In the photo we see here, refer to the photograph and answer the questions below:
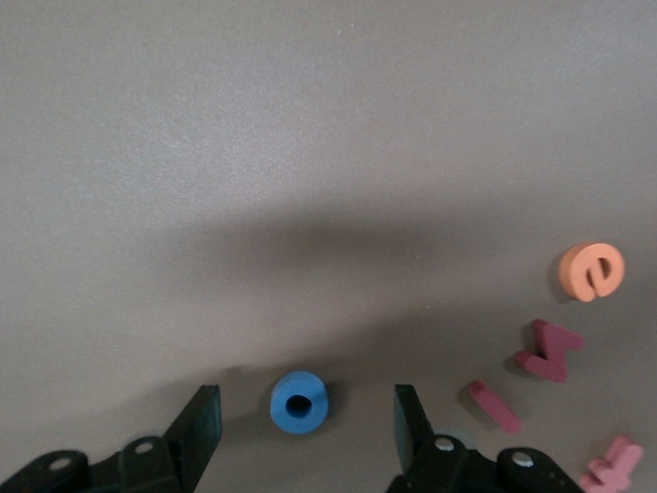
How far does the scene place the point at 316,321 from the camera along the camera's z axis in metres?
0.170

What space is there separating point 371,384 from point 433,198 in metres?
0.085

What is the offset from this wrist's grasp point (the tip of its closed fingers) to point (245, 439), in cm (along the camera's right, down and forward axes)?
(-2.7, 2.1, 1.0)

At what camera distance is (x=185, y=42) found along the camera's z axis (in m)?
0.149

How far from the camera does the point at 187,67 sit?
15.1 centimetres

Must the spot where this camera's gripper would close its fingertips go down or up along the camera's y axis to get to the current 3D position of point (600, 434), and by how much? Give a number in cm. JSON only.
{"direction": "down", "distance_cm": 2.7}

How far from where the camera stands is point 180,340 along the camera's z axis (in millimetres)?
165

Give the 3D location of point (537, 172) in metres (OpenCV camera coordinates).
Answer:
(0.088, -0.034, 0.169)

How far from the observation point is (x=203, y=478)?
175 millimetres

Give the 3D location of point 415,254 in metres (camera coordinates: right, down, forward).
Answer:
(0.036, 0.001, 0.169)

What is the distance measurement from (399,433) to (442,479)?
0.156ft

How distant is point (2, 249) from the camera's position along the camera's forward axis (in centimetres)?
15.4

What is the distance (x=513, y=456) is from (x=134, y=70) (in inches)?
7.03

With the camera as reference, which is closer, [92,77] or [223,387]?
[92,77]

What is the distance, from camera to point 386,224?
0.166 metres

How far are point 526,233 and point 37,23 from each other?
0.683ft

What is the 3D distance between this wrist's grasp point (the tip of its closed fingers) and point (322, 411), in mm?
9

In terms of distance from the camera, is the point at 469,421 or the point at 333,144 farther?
the point at 469,421

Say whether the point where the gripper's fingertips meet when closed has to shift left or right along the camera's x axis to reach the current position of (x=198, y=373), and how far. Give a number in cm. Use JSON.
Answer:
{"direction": "left", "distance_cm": 4.6}

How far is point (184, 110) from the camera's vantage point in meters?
0.153

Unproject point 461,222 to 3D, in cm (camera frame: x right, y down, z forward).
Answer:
(5.5, -1.2, 16.9)

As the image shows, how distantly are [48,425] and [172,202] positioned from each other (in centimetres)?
10.8

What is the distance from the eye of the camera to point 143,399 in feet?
0.549

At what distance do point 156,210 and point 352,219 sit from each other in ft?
0.257
